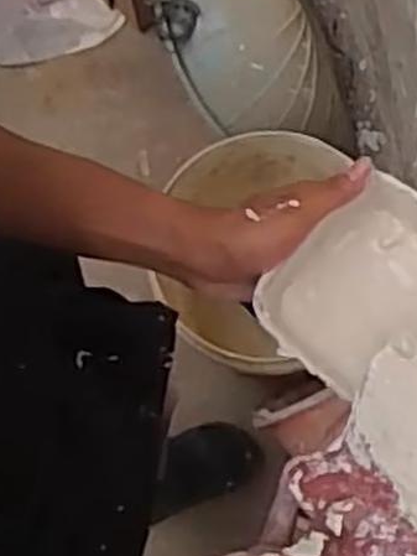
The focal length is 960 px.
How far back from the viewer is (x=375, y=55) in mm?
1677

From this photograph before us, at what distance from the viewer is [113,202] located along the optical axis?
55.4 centimetres

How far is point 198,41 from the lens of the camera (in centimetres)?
135.3

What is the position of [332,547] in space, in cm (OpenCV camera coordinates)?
(6.4, 14.1, 49.2)

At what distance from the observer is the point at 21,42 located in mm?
1768

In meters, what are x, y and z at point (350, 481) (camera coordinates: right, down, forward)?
(0.077, 0.110, 0.513)

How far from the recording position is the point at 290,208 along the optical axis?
55.1 centimetres

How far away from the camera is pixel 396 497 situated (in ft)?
1.672

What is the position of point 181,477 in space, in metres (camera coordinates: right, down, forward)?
(-0.041, 0.310, 1.490)

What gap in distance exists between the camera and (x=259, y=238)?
1.804 ft

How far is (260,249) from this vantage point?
0.550 m

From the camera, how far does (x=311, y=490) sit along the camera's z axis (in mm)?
517

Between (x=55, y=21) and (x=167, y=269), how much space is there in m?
1.300

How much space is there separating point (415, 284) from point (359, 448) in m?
0.121
